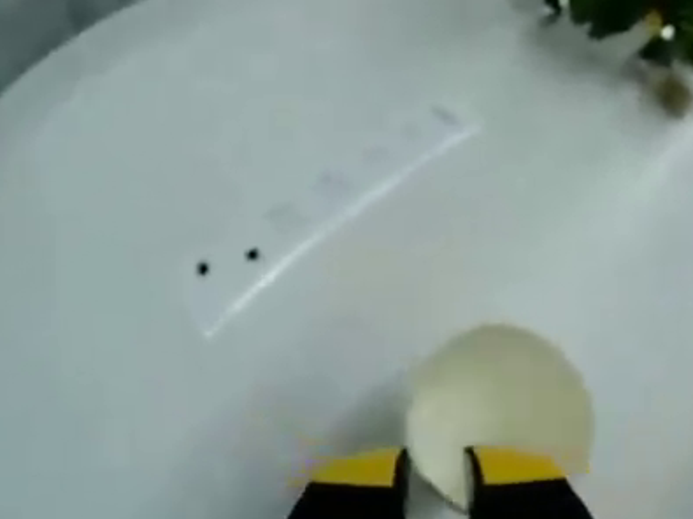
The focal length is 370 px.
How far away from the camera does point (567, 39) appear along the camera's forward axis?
448 millimetres

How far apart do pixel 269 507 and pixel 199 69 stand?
0.387 m

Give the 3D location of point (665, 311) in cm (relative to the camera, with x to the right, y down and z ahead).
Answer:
(25.5, 3.8, 21.9)

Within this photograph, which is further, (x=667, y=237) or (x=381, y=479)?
(x=667, y=237)

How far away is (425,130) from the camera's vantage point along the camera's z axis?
0.295m

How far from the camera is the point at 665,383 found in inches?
7.48

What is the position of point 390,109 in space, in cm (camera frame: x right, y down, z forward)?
(3.3, -13.1, 30.7)

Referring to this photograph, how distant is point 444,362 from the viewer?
0.384ft

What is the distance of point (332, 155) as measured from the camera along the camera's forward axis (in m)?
0.276

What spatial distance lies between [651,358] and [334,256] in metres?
0.243

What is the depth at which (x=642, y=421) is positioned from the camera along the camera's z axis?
0.582ft

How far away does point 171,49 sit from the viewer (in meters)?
0.364

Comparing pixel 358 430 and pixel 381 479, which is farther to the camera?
pixel 358 430

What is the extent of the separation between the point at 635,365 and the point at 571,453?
0.164 metres

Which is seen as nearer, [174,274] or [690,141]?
[174,274]

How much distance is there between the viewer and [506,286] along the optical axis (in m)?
0.226

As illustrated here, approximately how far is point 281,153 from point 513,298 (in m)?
0.197

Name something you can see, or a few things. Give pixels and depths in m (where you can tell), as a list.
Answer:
- flush socket strip (330, 199): 0.255 m
- round white table (90, 348)
- white paper cup (511, 391): 0.109 m
